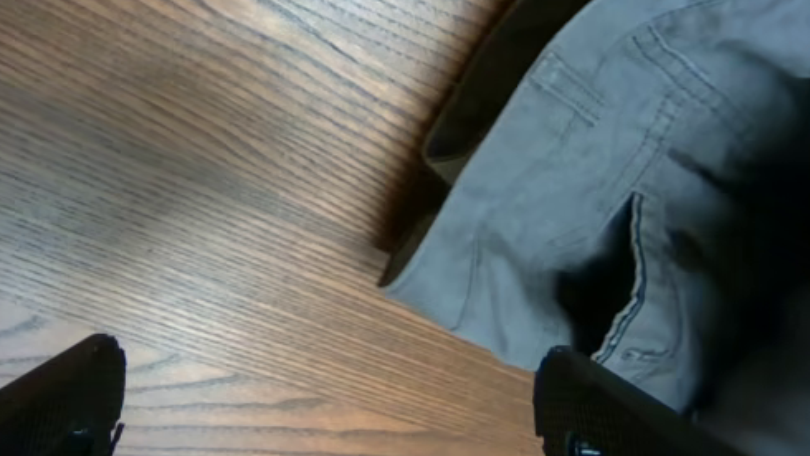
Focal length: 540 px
Am I, at my fingertips, closer than 5 inches to the grey fabric near column 653, row 166?
a. No b. Yes
a.
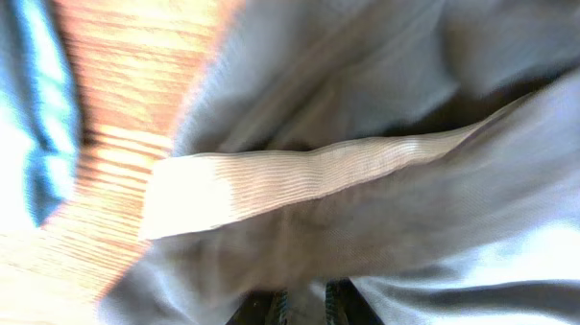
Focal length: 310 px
Am I, at my fingertips, closer than 7 inches to the grey fabric near column 471, row 239?
a. Yes b. No
a.
